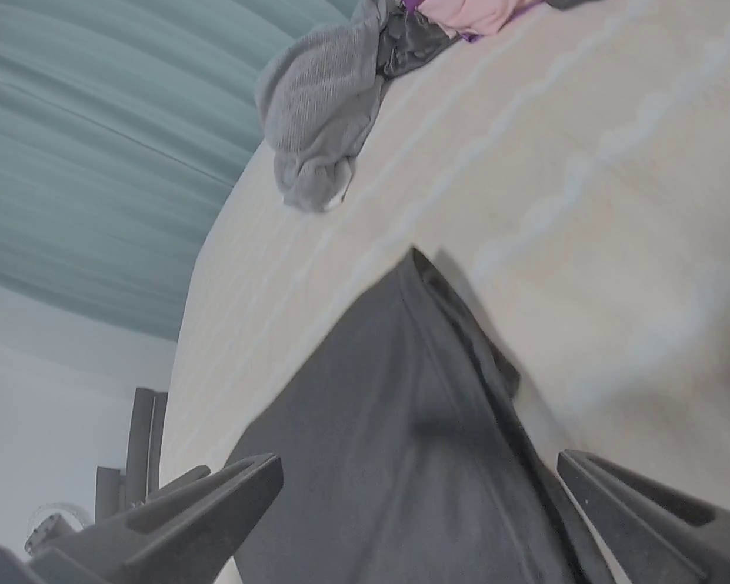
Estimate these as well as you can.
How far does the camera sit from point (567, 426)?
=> about 9.0 cm
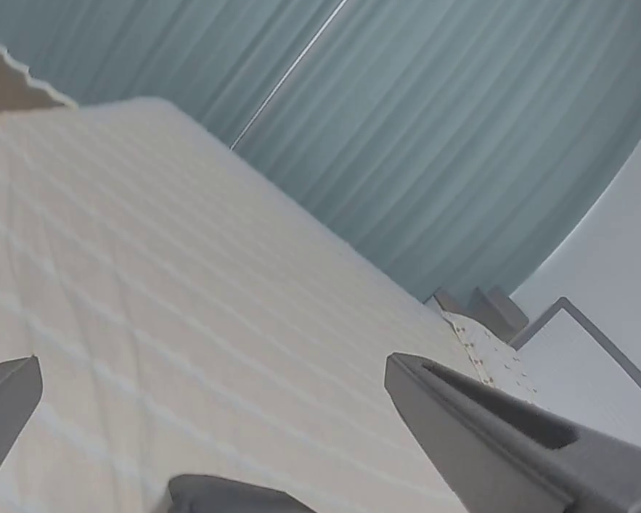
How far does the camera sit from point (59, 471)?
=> about 23.5 cm
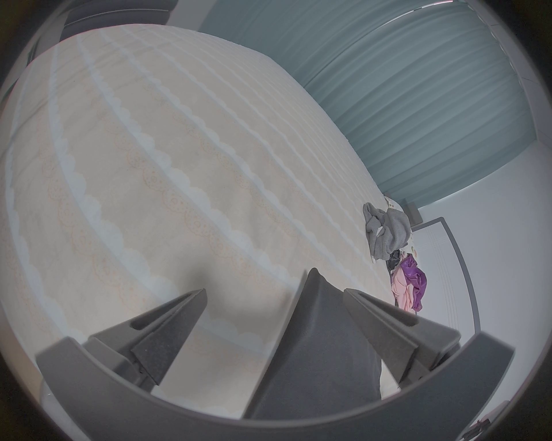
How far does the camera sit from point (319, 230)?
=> about 23.8 cm
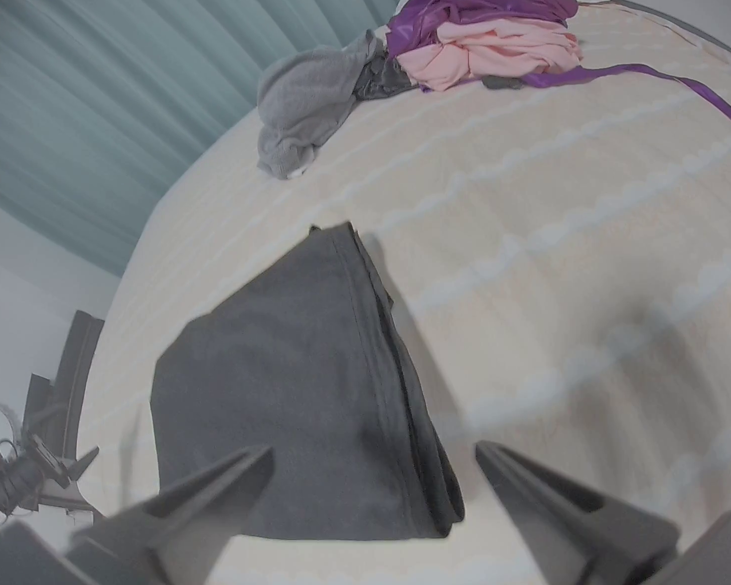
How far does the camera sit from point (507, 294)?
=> about 13.8 cm
